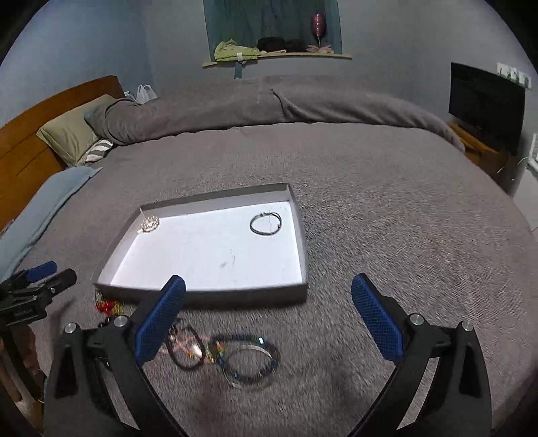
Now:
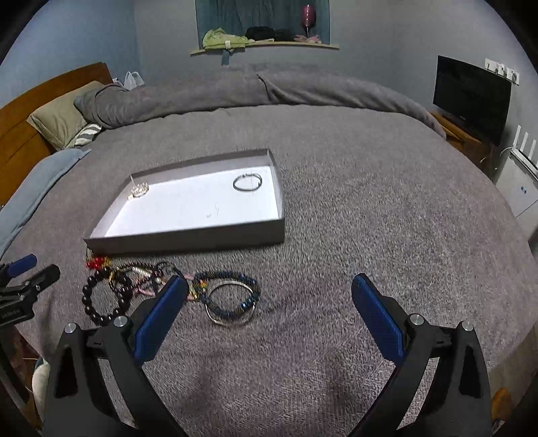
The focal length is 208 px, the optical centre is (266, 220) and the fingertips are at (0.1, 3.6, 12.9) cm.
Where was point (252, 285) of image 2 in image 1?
[272, 351]
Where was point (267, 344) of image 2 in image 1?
[285, 405]
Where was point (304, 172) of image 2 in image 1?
[327, 210]
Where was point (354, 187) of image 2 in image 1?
[381, 229]
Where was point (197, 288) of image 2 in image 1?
[214, 352]
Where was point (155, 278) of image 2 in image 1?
[169, 335]
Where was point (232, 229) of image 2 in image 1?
[250, 292]
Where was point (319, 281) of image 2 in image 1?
[342, 347]
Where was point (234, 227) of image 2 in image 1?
[252, 291]
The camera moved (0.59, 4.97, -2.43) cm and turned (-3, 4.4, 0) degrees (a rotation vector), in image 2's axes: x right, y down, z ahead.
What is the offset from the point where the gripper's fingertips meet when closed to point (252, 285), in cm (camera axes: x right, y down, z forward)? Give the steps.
Same point in image 1: (272, 351)
Lens distortion: too large to triangulate
Depth by eye: about 19.5 cm
Right of the camera: about -1.3 cm
Down from the camera: about 6.3 cm
From the fingertips = (right, down, depth) - fingertips = (-1.3, 6.3, 19.5) - (0.1, 3.6, 12.9) = (-1.4, 2.7, 6.6) cm
Would closing now pinch that exact spot? no
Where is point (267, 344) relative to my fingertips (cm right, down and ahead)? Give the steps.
Same point in image 1: (285, 405)
Lens distortion: too large to triangulate
Depth by eye: about 16.6 cm
Right of the camera: about 0.1 cm
Down from the camera: about 11.3 cm
From the fingertips = (right, down, depth) - fingertips = (0.1, 11.3, 16.6) - (0.1, 3.6, 12.9) = (0.0, 7.7, 3.7) cm
Would closing now pinch that exact spot? no
